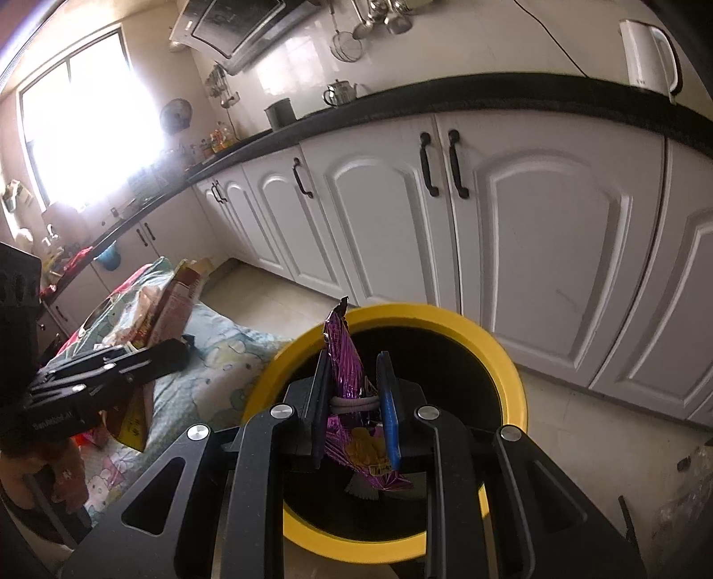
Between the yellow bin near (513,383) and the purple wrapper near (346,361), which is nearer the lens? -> purple wrapper
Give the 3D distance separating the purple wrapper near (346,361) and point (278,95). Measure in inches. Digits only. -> 66.4
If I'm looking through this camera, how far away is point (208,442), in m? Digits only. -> 0.061
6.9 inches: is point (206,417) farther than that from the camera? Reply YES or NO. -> YES
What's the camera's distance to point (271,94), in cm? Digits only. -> 125.7
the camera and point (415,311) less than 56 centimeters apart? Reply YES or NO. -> YES
